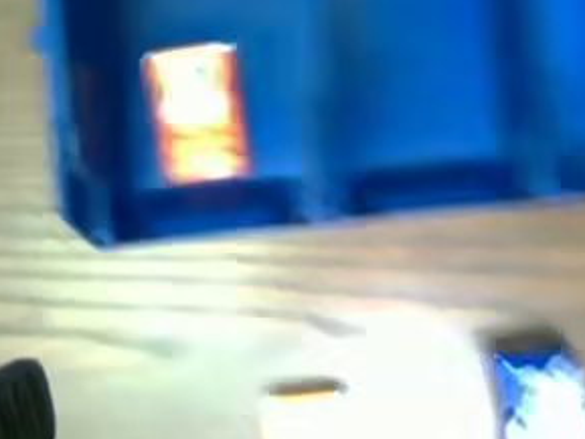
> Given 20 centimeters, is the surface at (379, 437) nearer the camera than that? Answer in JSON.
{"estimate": false}
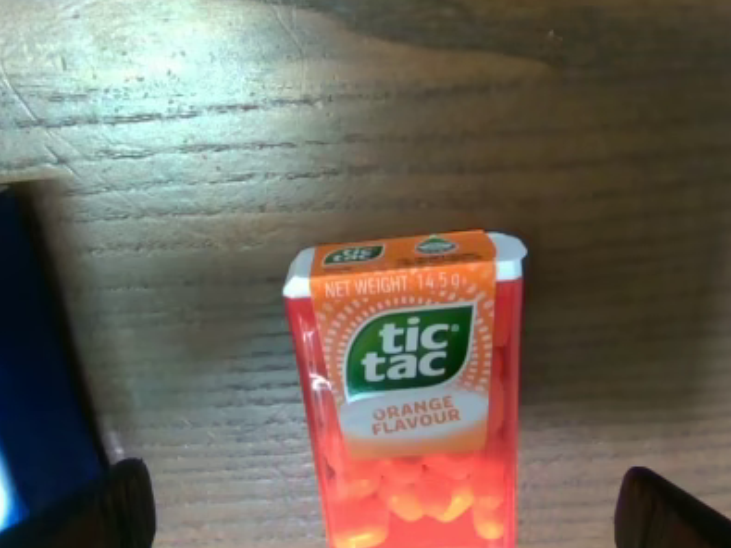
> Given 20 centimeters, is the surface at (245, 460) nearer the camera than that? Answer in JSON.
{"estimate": true}
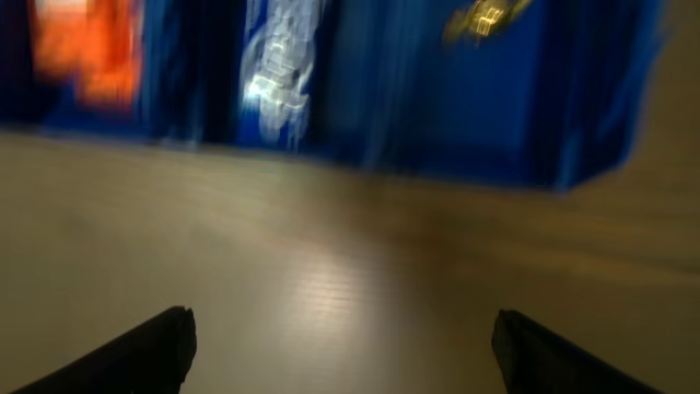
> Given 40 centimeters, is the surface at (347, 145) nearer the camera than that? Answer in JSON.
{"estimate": true}
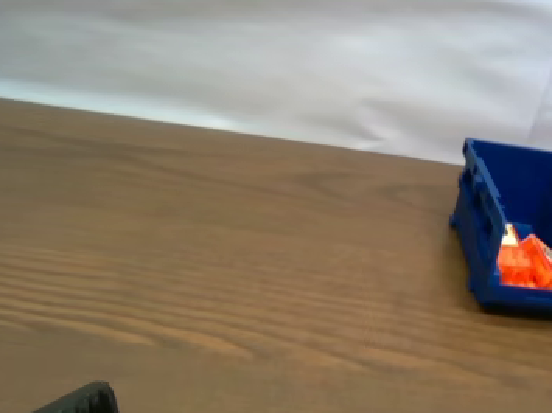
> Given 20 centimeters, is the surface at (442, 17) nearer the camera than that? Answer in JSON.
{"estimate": false}
